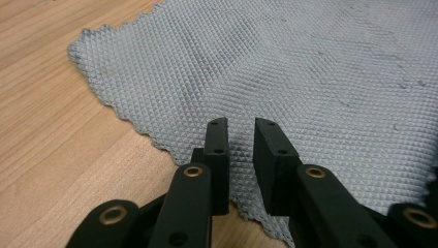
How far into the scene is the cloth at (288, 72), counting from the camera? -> 0.145 m
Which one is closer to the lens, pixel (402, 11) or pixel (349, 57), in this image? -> pixel (349, 57)
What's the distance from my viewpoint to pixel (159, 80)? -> 0.134 m
